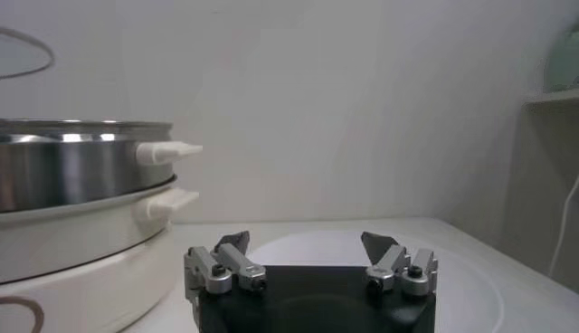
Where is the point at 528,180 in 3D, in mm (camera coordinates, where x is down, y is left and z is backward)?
(25, -561, -707)

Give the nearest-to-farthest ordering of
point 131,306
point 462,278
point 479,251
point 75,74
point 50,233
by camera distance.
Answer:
point 50,233, point 131,306, point 462,278, point 479,251, point 75,74

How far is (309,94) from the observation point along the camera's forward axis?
0.652 meters

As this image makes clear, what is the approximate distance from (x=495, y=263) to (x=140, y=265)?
19.40 inches

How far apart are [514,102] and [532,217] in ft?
0.926

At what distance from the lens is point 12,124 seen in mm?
228

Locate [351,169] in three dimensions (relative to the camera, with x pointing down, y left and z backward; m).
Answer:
(-0.001, -0.132, -0.679)

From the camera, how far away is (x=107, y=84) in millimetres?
633

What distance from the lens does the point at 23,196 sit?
0.233 meters

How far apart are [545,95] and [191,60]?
2.552 feet

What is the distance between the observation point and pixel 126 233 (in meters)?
0.300

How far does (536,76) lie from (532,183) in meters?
0.246

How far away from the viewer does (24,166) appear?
23.2 centimetres

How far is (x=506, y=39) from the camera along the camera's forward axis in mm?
657

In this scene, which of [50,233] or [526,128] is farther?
[526,128]

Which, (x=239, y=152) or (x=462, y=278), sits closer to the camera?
(x=462, y=278)

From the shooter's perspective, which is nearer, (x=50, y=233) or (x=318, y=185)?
(x=50, y=233)

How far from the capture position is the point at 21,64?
0.619m

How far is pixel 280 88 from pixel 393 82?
24.9 cm

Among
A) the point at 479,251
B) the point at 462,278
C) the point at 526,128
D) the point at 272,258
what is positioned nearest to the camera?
the point at 462,278

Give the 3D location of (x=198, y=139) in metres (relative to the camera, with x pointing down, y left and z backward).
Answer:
(-0.066, 0.206, -0.656)

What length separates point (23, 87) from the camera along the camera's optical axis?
626mm

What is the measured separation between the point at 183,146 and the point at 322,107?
15.59 inches
